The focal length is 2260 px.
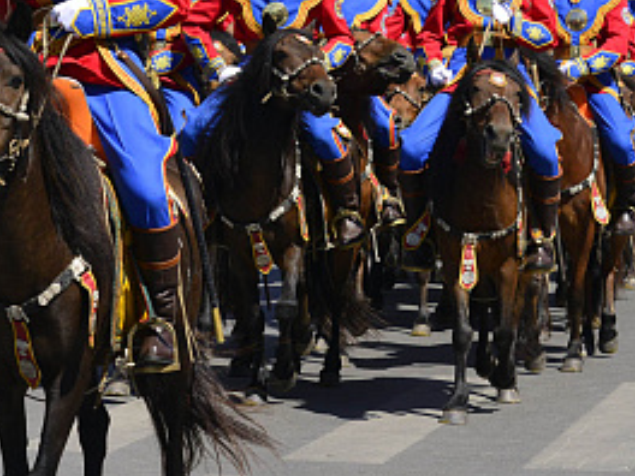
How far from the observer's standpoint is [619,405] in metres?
12.8

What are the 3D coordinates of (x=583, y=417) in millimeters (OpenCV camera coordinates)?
(1437, 969, 12345)

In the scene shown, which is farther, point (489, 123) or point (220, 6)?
point (220, 6)

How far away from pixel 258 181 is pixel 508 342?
1.66 m

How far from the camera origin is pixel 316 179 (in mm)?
13434

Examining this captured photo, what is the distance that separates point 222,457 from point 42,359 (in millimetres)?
3777

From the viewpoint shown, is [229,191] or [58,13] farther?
[229,191]

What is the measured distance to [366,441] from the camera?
37.9 feet

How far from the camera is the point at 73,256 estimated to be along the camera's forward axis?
768 centimetres

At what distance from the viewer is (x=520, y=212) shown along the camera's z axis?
12.7 m

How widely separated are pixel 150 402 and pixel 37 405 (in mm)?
4137

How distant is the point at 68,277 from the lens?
764 cm

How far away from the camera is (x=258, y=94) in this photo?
40.5 feet

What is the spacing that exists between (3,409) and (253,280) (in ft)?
17.5

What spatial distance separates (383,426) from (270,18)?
298 centimetres

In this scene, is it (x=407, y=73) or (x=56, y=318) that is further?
(x=407, y=73)

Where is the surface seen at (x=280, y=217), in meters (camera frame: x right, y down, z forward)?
(-0.21, -0.12, 12.88)

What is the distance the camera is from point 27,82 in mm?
7320

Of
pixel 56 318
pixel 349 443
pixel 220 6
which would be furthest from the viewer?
pixel 220 6

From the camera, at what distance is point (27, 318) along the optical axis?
7599mm

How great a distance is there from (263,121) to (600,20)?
12.9ft

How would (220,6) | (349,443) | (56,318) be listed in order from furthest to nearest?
(220,6) → (349,443) → (56,318)

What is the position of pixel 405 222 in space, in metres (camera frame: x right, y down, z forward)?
(0.54, -0.10, 13.87)
